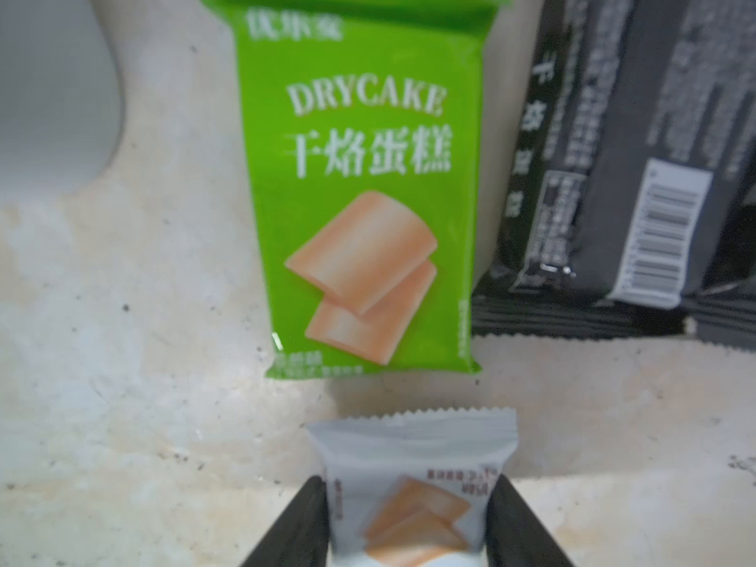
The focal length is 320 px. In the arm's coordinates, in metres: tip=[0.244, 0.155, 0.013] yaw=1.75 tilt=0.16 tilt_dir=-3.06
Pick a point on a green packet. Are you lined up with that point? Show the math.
Green packet: pixel (364, 193)
Where the gripper would land: (411, 475)
Offset right in the image: about -0.010 m
Offset up in the image: about 0.076 m
Image right, in the arm's axes = (cos(yaw), sin(yaw)) = (cos(1.75), sin(1.75)) = (-0.178, 0.984)
Image up, in the arm's axes = (-sin(yaw), cos(yaw)) = (-0.984, -0.178)
Move = offset right * image right + offset up * image up = -0.010 * (-0.178, 0.984) + 0.076 * (-0.984, -0.178) = (-0.073, -0.023) m
Target = tip + move = (0.244, 0.155) + (-0.073, -0.023) = (0.171, 0.132) m
Length of the move = sqrt((-0.073)^2 + (-0.023)^2) = 0.077 m
Lined up (within 0.02 m)? 0.077 >= 0.02, so no
